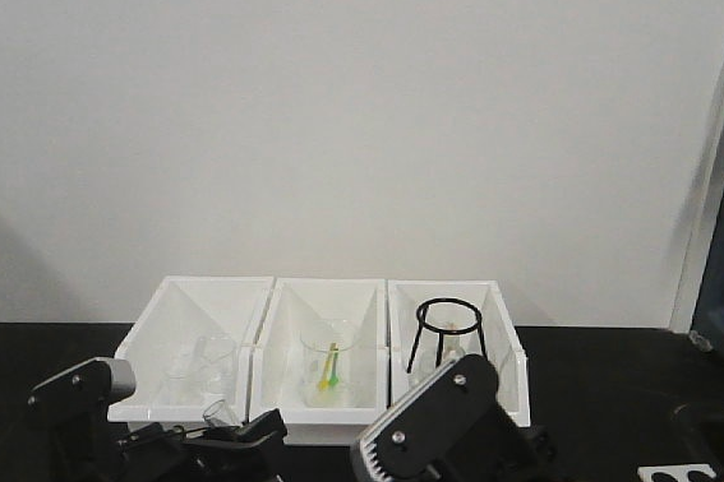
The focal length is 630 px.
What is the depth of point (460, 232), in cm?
92.3
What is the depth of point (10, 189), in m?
0.908
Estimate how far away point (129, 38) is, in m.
0.829
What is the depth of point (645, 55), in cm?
82.3
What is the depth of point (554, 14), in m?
0.806
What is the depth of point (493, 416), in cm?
29.0
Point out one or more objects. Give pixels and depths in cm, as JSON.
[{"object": "yellow plastic spatula", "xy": [324, 381], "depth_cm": 82.4}, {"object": "green plastic spatula", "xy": [333, 380], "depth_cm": 82.8}, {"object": "glass beaker with spatulas", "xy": [328, 367], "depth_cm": 81.5}, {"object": "small glass beaker", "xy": [192, 366], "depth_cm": 87.9}]
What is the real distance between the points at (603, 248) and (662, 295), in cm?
12.9
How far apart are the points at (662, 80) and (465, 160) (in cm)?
27.7
